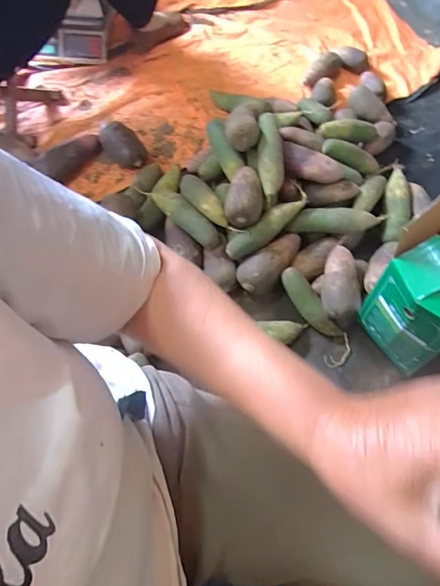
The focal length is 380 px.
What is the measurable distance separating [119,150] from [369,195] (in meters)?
0.618

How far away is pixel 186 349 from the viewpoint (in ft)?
0.969

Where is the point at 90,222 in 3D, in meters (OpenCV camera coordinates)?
(-0.085, -0.049, 0.258)

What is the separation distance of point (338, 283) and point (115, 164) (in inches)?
25.55

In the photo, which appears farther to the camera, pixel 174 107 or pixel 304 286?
pixel 174 107

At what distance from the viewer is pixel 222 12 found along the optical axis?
3.829 ft

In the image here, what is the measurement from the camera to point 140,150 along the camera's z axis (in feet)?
3.095

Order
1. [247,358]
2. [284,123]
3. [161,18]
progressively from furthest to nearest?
[161,18] → [284,123] → [247,358]

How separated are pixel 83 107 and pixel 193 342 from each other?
39.57 inches

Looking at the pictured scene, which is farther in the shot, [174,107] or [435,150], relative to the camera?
[174,107]

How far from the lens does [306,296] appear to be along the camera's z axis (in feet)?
2.555

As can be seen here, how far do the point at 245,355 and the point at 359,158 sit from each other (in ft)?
2.502

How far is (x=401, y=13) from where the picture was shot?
3.964 ft

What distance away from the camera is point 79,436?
0.786ft

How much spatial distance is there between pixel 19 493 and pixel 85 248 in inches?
5.12

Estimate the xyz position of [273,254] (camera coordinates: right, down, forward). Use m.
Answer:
(0.114, -0.085, 0.769)

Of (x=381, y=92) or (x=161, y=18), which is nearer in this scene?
(x=381, y=92)

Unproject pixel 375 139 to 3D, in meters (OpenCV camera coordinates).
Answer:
(0.398, -0.396, 0.879)

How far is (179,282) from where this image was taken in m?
0.309

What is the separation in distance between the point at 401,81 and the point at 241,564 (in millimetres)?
1235

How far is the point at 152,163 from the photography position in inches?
38.10

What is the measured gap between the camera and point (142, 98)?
41.63 inches

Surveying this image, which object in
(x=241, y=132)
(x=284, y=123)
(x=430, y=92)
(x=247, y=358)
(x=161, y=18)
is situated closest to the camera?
(x=247, y=358)
